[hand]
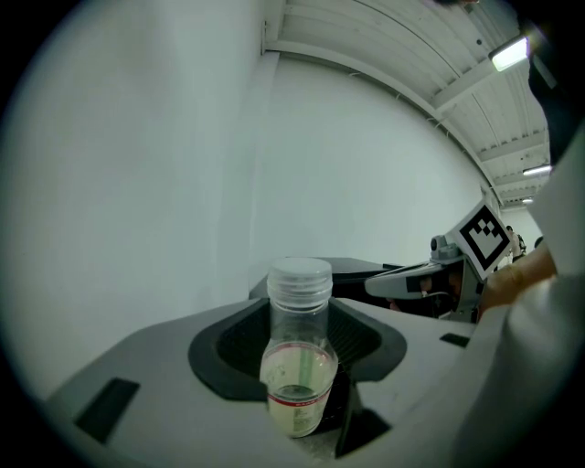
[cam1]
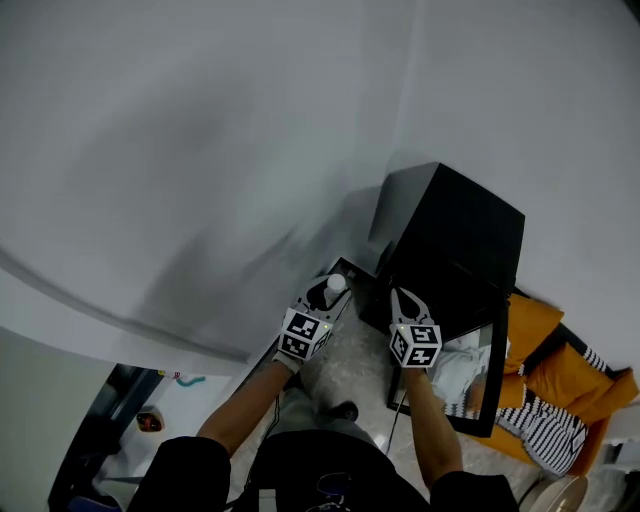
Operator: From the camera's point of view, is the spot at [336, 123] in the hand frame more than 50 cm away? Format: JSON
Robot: {"value": true}
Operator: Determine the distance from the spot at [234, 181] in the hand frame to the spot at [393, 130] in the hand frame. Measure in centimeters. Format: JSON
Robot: {"value_cm": 134.2}
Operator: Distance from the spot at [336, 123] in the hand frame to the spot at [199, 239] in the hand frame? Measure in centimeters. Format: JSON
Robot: {"value_cm": 104.0}
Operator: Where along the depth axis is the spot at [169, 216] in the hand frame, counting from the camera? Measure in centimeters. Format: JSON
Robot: {"value_cm": 27.7}
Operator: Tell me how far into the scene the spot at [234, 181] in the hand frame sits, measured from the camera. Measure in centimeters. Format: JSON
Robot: {"value_cm": 59.6}
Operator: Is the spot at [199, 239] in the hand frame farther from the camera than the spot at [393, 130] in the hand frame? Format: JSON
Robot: {"value": false}
